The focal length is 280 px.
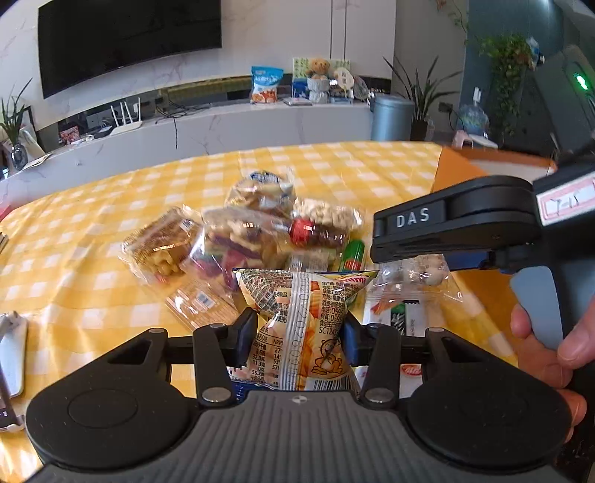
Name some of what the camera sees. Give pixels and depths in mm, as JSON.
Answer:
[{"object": "green tube", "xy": [351, 256], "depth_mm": 261}, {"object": "yellow checked cloth", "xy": [93, 230], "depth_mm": 326}, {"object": "yellow chip bag", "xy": [301, 316], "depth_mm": 121}]

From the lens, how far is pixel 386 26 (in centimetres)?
138.0

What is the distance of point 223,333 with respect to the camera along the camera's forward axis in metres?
0.104

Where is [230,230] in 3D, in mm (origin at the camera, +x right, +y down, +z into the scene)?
(-55, -15, 220)

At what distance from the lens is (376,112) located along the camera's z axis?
1.444 meters

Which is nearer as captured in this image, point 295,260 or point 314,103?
point 295,260

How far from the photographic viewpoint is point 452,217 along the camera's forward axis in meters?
0.098

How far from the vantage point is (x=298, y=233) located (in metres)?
0.285

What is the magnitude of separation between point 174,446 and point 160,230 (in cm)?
25.9

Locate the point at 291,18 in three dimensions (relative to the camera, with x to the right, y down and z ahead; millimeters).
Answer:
(-39, -1399, 1248)

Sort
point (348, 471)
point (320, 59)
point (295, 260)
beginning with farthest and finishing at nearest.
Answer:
point (320, 59) > point (295, 260) > point (348, 471)

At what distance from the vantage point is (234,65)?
4.495ft

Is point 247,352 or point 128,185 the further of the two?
point 128,185

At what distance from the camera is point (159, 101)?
1.360 m

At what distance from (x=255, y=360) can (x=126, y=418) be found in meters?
0.078

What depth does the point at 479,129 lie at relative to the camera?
1.755 meters

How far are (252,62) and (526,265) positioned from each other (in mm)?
1764

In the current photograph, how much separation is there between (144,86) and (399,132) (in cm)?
155.8
